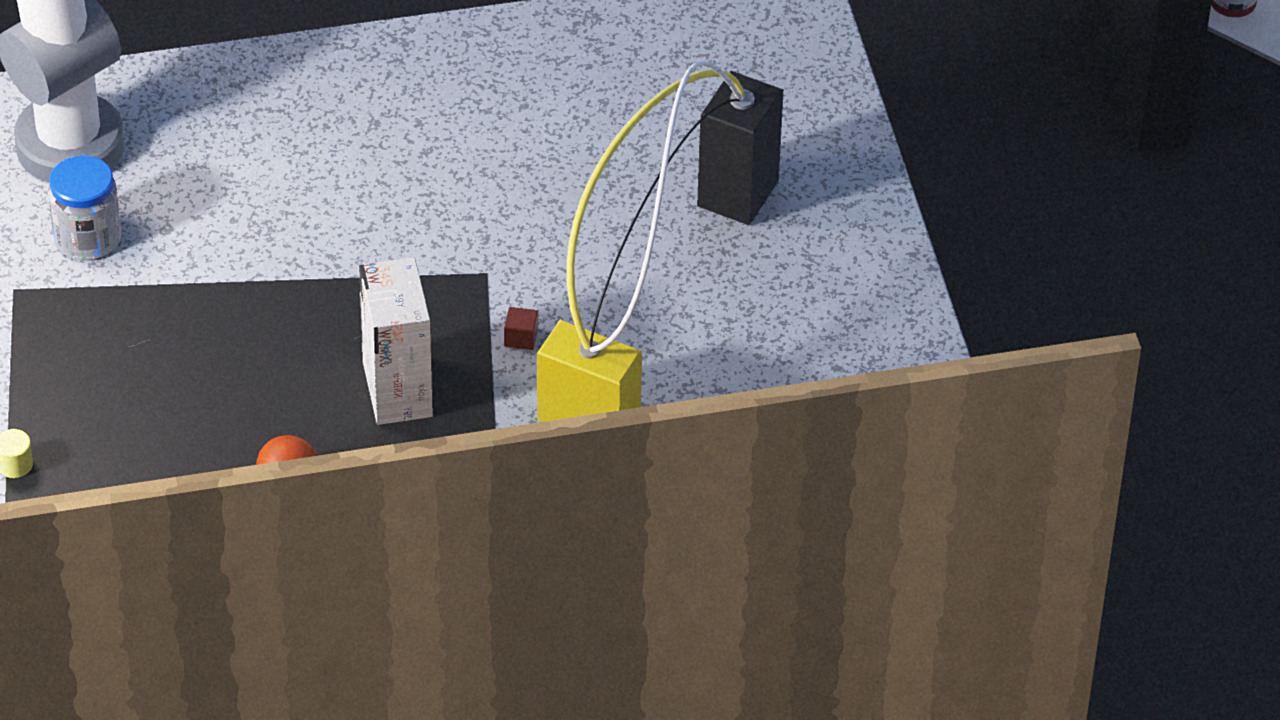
How far does the box seen at x=396, y=340 lie from the point of view of this shot? I need it in centimeters. Round it. Spell it out.
four hundred ninety-eight centimetres
which is deeper the spot at x=1263, y=509 or the cylinder seen at x=15, y=453
the spot at x=1263, y=509
Measure the cylinder seen at x=15, y=453 to the cube seen at x=521, y=328, straight line. I need it in centimeters. Round it. Spell it out.
fifty-seven centimetres
depth from camera for the cube seen at x=521, y=328
I need it in centimeters. Round it. Spell it out.
five hundred fourteen centimetres
Please give distance of the jar seen at x=84, y=207 from the box seen at x=396, y=340. I need it in centimeters. Round it. Spell it out.
forty-three centimetres
Find the distance between the jar seen at x=84, y=207 and the camera. I need it in centimeters. Round it. Spell it out.
five hundred seventeen centimetres
Now find how far the spot at x=561, y=376 is from the spot at x=926, y=530. I need it in centimeters. Round it. Spell it out.
fifty-seven centimetres
